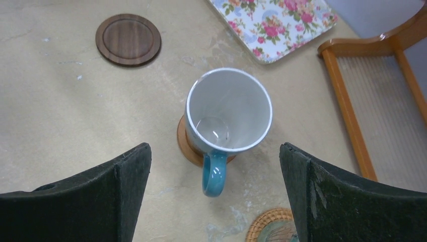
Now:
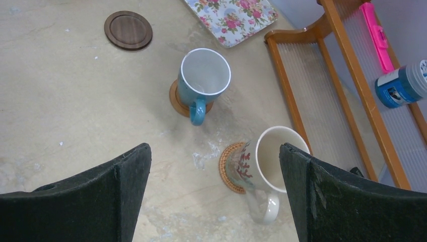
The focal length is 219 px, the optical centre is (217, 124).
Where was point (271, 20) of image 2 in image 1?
[327, 26]
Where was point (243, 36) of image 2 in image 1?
[288, 47]
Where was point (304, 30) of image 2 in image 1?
[380, 38]
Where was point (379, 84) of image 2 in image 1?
out of view
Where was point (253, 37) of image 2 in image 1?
[301, 48]
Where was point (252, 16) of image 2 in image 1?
[300, 21]
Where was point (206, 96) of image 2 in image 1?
[228, 152]
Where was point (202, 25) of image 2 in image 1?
[231, 33]
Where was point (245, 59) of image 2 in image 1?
[290, 79]
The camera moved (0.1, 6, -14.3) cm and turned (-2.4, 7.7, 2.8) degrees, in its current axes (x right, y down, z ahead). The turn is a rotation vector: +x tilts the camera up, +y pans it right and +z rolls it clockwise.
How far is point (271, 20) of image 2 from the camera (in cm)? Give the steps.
Match in image 1: (327, 26)
Lens distortion: small
Without the rotation = (327, 26) rotated by (2.4, -7.7, -2.8) degrees = (289, 16)
Shift in x = 289 - 271 = 18 px
Pixels from centre = 289 - 217 = 72 px
Depth = (focal length × move right - pixels from centre × move ahead) / shift = (219 × 0.1 - 72 × (-14.3)) / 18 = (21.9 - (-1029.6)) / 18 = 1051.5 / 18 = 58.4 cm
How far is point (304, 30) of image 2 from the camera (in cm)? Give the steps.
Match in image 1: (380, 38)
Lens distortion: small
Without the rotation = (380, 38) rotated by (2.4, -7.7, -2.8) degrees = (336, 28)
Shift in x = 336 - 304 = 32 px
Pixels from centre = 336 - 217 = 119 px
Depth = (focal length × move right - pixels from centre × move ahead) / shift = (219 × 0.1 - 119 × (-14.3)) / 32 = (21.9 - (-1701.7)) / 32 = 1723.6 / 32 = 53.9 cm
